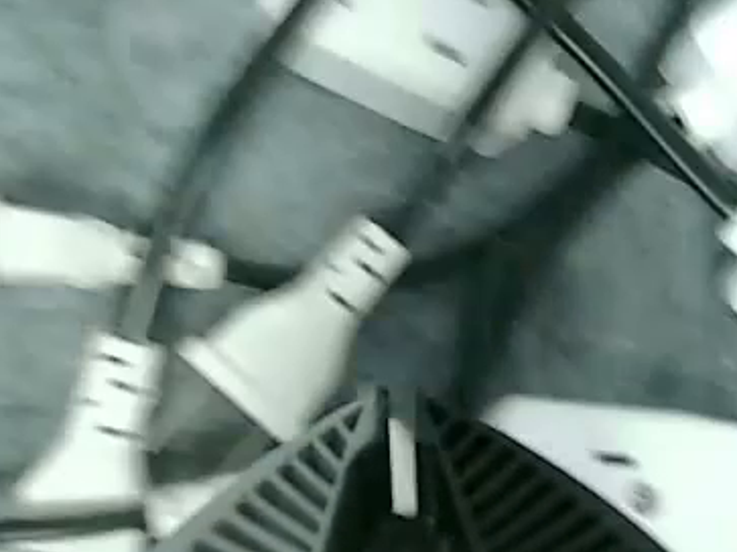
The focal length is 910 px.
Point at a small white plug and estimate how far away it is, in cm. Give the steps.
Location: (277, 356)
Endpoints: (232, 399), (380, 227)
Apparent size = sqrt((380 - 232)**2 + (399 - 227)**2) = 227 px
Real size ~ 3.8 cm
Distance from the camera = focal length * real size / apparent size = 910 * 3.8 / 227 = 15.2 cm
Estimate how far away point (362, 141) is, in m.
0.172
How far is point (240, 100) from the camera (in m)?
0.158
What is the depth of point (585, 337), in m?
0.177
